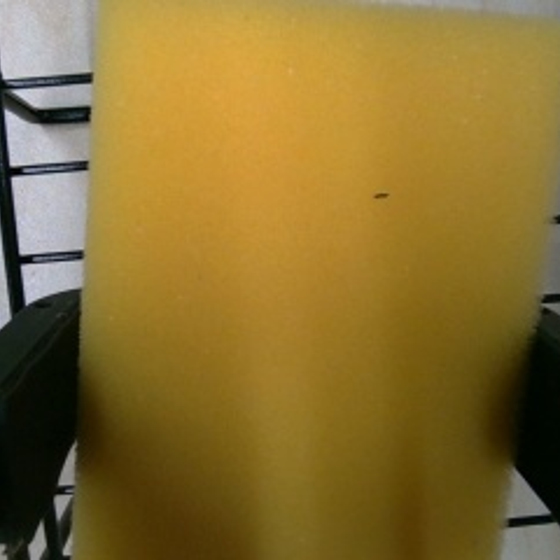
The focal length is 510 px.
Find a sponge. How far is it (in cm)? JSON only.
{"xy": [320, 269], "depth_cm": 6.2}
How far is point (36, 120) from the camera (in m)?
0.129
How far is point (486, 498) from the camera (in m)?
0.072
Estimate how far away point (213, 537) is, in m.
0.070
